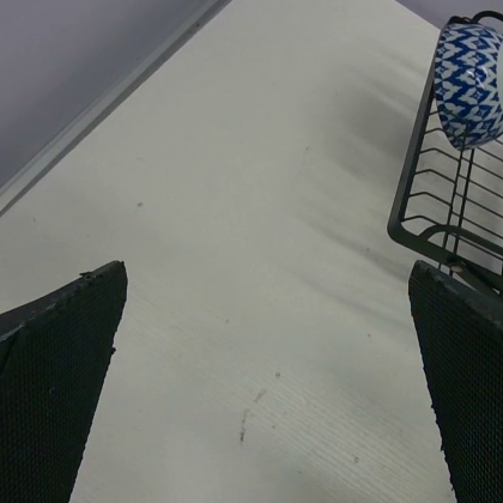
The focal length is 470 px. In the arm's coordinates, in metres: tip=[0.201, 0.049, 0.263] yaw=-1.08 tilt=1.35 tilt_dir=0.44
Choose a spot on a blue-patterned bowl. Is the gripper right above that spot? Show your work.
Blue-patterned bowl: pixel (484, 77)
Where the gripper would land: (185, 403)
Offset right in the picture ≈ 0.198 m
Offset up in the picture ≈ 0.232 m
Picture right, in the arm's axes = (cos(yaw), sin(yaw)) = (cos(-1.08), sin(-1.08)) = (0.471, -0.882)
Picture up, in the arm's axes = (-sin(yaw), cos(yaw)) = (0.882, 0.471)
Move = offset right * picture right + offset up * picture up = 0.198 * (0.471, -0.882) + 0.232 * (0.882, 0.471) = (0.298, -0.065) m
Target = tip + move = (0.201, 0.049) + (0.298, -0.065) = (0.499, -0.016) m
Length of the move = sqrt(0.298^2 + (-0.065)^2) = 0.305 m
Lined up (within 0.02 m)? 0.305 >= 0.02, so no
